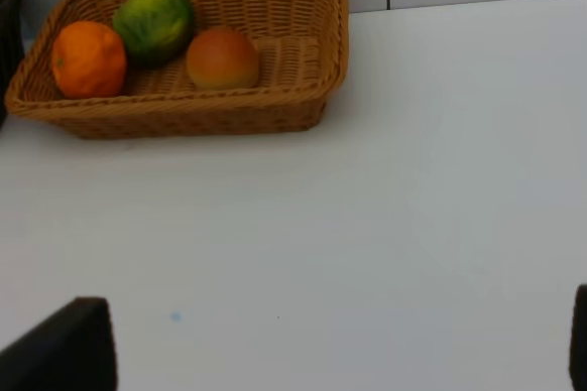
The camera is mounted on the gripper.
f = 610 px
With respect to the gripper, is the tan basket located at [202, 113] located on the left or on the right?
The answer is left.
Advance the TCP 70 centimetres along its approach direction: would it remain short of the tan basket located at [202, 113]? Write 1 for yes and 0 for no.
0
